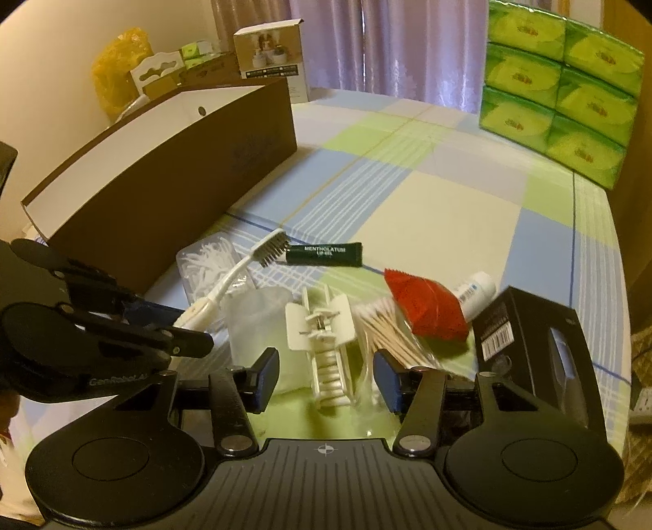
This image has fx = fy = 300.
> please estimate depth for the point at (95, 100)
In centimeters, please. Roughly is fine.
111 cm
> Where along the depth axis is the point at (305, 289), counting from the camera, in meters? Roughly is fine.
0.26 m
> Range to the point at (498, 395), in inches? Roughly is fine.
3 in
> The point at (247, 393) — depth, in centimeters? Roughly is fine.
9 cm
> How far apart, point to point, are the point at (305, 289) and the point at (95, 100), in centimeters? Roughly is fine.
182 cm
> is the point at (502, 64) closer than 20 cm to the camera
No
